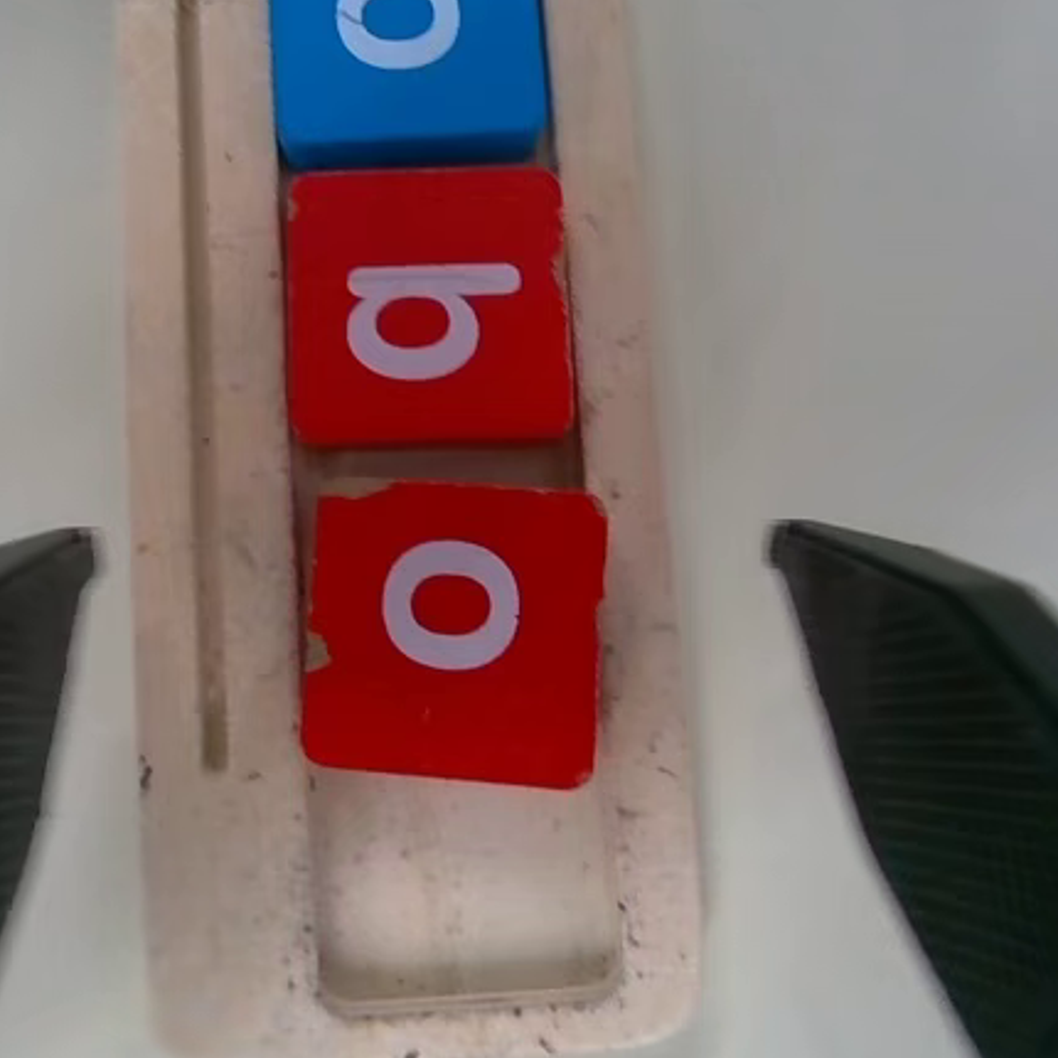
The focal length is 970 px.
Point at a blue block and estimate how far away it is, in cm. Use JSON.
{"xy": [409, 65], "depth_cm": 11.5}
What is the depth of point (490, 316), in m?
0.110
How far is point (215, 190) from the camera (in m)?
0.117
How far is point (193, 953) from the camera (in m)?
0.104
